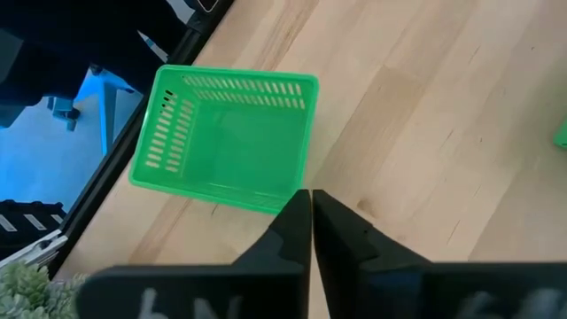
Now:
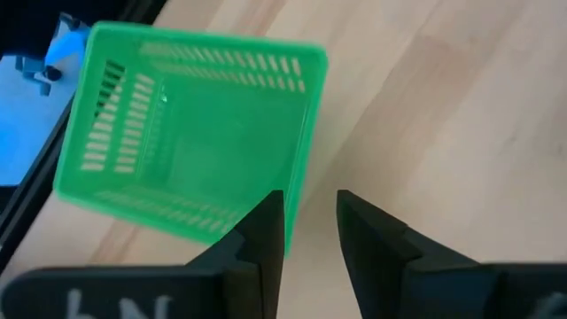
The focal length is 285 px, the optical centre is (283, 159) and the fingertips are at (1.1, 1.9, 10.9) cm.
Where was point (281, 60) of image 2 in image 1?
[288, 86]
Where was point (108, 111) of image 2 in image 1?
[164, 125]
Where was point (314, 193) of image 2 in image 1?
[312, 185]
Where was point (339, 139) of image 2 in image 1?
[328, 144]
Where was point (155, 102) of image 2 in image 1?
[194, 120]
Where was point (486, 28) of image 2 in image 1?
[427, 64]
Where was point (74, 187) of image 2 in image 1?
[142, 177]
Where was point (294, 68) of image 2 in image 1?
[297, 91]
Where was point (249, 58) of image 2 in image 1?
[266, 85]
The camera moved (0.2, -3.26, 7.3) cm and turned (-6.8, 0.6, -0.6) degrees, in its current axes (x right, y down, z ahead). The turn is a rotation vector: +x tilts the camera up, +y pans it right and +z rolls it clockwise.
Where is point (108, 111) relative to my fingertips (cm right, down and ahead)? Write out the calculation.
In image 1: (164, 125)
Lens distortion: small
With the camera's turn undone = (164, 125) rotated by (6.8, -0.6, 0.6) degrees = (158, 88)
Shift in x = 158 − 108 = 50 px
Pixels from centre = 158 − 283 = -125 px
Depth = (focal length × move right − pixels from centre × move ahead) / shift = (285 × 0.2 − (-125) × 7.3) / 50 = (57 − (-912.5)) / 50 = 969.5 / 50 = 19.4 cm
Right of the camera ≈ -12.1 cm
Down from the camera ≈ -3.3 cm
Offset = (right, down, depth) − fingertips = (-12.1, -3.3, 19.4) − (1.1, 1.9, 10.9) = (-13.2, -5.2, 8.5) cm
Between the fingers? no
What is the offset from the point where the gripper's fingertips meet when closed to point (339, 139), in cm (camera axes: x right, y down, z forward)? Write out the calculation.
In image 1: (328, 144)
Lens distortion: small
With the camera's turn undone = (328, 144) rotated by (6.8, -0.6, 0.6) degrees = (326, 110)
Shift in y = 110 − 139 = -29 px
Pixels from centre = 110 − 159 = -49 px
Depth = (focal length × move down − pixels from centre × move ahead) / shift = (285 × (-3.26) − (-49) × 7.3) / (-29) = (-929.1 − (-357.7)) / (-29) = -571.4 / (-29) = 19.7 cm
Right of the camera = (x − centre x) × depth / focal length = (339 − 283) × 19.7 / 285 = 3.9 cm
Down from the camera = (y − centre y) × depth / focal length = (139 − 159) × 19.7 / 285 = -1.4 cm
Offset = (right, down, depth) − fingertips = (3.9, -1.4, 19.7) − (1.1, 1.9, 10.9) = (2.8, -3.3, 8.8) cm
Between the fingers? no
